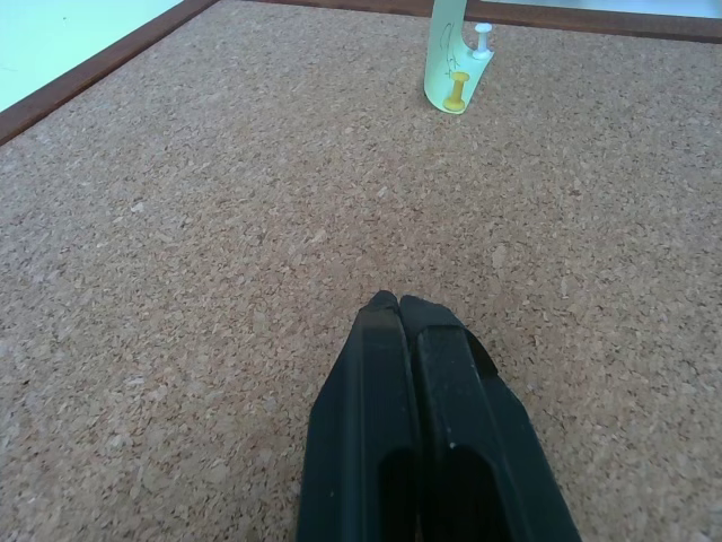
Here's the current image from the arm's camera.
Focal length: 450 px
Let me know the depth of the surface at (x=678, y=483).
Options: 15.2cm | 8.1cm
8.1cm
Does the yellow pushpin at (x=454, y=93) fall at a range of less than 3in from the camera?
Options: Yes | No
No
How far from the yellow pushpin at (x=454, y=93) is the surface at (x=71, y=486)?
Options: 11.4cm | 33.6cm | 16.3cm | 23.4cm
16.3cm
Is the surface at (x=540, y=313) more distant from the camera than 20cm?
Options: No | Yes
No
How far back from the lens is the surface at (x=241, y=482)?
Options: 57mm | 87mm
87mm
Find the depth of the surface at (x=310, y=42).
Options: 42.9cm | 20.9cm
20.9cm
